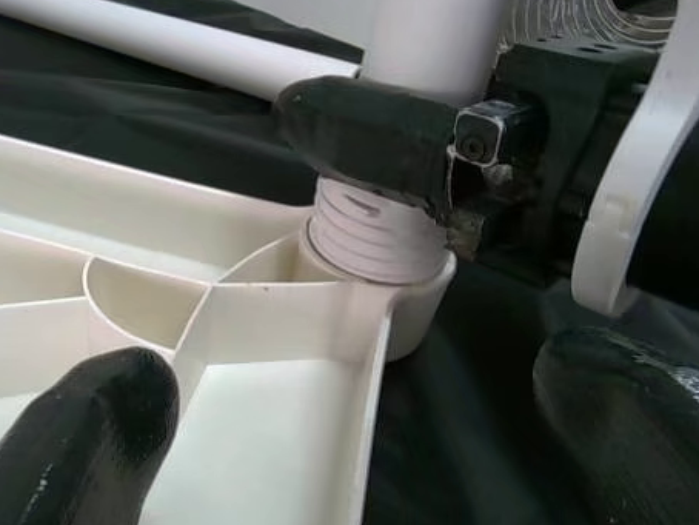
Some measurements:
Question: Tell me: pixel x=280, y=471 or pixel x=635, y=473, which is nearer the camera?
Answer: Pixel x=635, y=473

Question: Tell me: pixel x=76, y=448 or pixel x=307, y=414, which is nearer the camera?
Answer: Pixel x=76, y=448

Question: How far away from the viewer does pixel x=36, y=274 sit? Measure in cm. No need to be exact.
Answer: 18 centimetres

